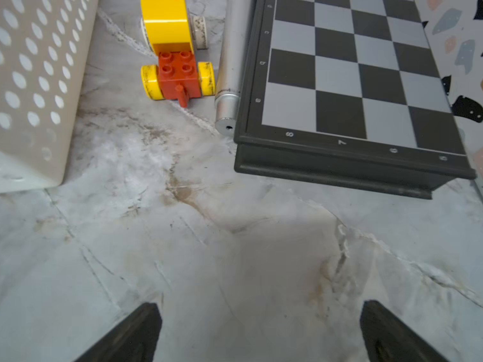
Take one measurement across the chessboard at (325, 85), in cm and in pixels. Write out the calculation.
Actual size: about 17.8 cm
Endpoints: (244, 74), (448, 103)
Size in pixels = sqrt((448 - 244)^2 + (103 - 74)^2) = 206 px
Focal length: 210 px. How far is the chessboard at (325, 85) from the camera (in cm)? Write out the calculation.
Depth = focal length * actual size / size in pixels = 210 * 17.8 / 206 = 18.1 cm
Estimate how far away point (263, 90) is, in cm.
17.0
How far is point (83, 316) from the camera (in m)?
0.135
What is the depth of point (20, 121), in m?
0.133
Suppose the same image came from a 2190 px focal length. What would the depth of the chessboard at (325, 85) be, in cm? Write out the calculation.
Depth = focal length * actual size / size in pixels = 2190 * 17.8 / 206 = 189.2 cm
